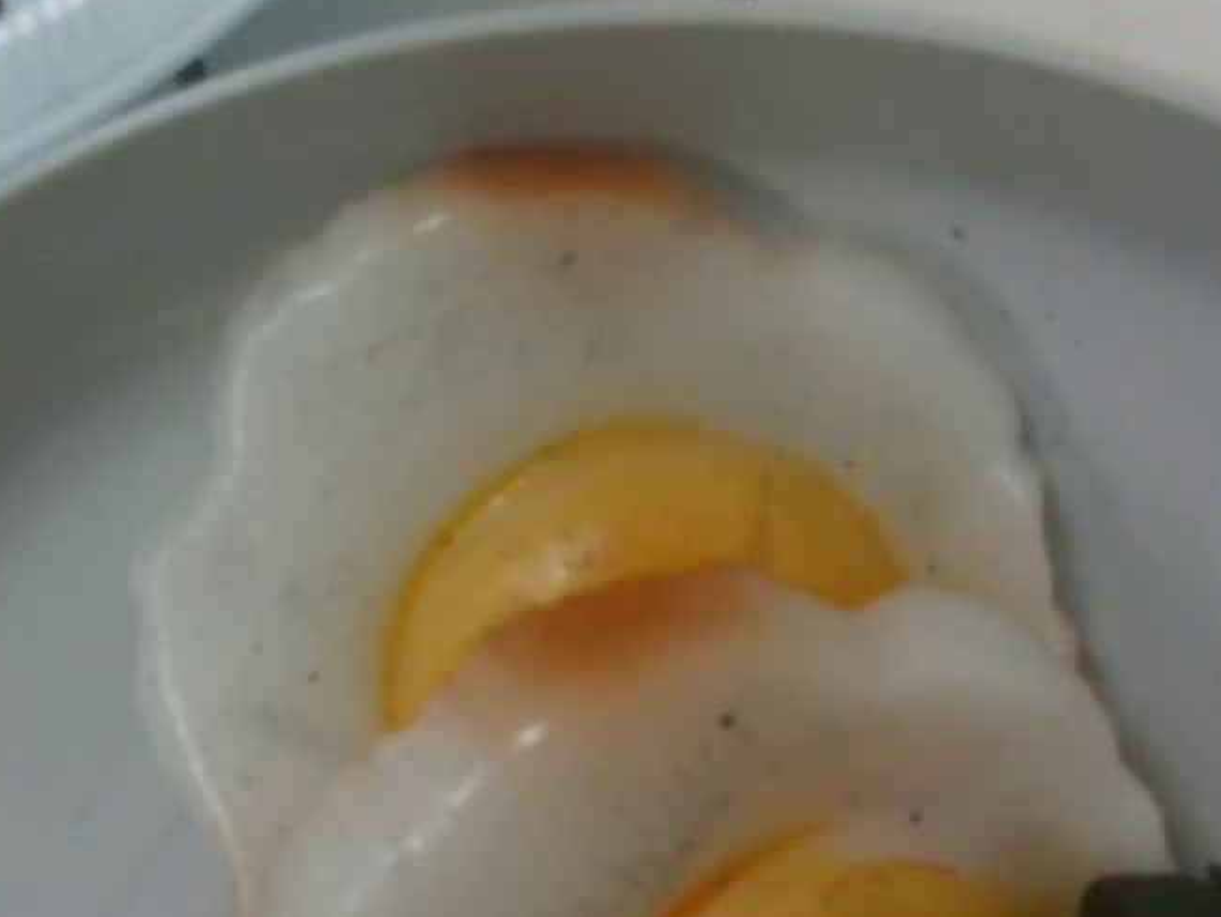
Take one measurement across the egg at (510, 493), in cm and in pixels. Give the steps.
Physical span ~ 6.5 cm
Edges: (142, 618), (966, 340)
Apparent span = sqrt((966 - 142)**2 + (618 - 340)**2) = 870 px
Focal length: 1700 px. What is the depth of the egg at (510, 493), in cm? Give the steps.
Depth = focal length * physical span / apparent span = 1700 * 6.5 / 870 = 12.7 cm
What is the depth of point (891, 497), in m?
0.12
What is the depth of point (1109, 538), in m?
0.13
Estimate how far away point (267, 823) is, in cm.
13.1
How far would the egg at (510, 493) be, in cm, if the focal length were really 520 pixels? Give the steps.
Depth = focal length * physical span / apparent span = 520 * 6.5 / 870 = 3.9 cm
